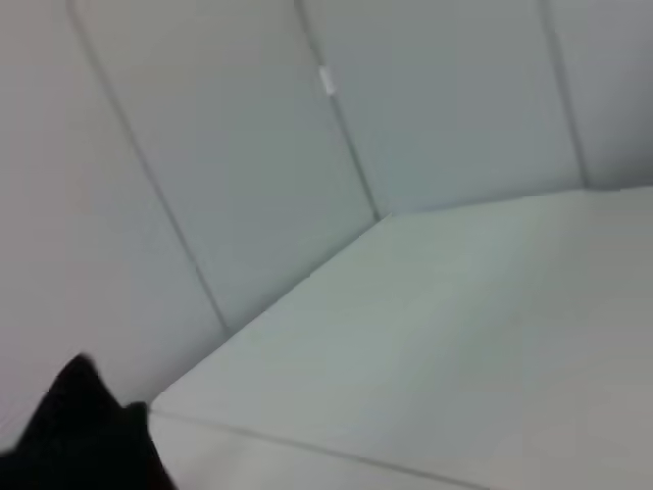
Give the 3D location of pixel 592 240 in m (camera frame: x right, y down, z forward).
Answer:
(0.317, -0.007, 0.761)

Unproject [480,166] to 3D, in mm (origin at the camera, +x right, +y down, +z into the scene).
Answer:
(241, -130, 1011)

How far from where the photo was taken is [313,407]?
66.0 centimetres

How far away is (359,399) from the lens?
2.097ft

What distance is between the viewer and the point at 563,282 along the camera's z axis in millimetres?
693

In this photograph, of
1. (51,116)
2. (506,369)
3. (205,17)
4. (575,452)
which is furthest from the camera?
(205,17)

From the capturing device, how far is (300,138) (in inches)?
42.22

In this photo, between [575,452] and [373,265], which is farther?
[373,265]

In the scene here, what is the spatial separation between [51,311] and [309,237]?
0.443m

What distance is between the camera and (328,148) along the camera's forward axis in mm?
1113

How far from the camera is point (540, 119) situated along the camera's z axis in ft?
2.999

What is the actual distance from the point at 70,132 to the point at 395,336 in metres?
0.499

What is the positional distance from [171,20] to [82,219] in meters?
0.321

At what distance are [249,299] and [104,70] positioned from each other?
15.99 inches

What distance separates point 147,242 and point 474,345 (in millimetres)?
499

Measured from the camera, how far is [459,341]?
2.182 feet

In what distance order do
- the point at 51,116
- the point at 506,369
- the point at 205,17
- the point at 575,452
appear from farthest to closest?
the point at 205,17 → the point at 51,116 → the point at 506,369 → the point at 575,452

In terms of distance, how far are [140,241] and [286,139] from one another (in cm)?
31.0

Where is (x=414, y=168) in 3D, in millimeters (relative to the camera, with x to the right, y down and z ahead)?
(145, -137, 1089)

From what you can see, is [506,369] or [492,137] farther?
[492,137]

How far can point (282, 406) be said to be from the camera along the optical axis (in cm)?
69.0

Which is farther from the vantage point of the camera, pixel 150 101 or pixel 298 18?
pixel 298 18

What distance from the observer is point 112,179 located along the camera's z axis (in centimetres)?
86.1
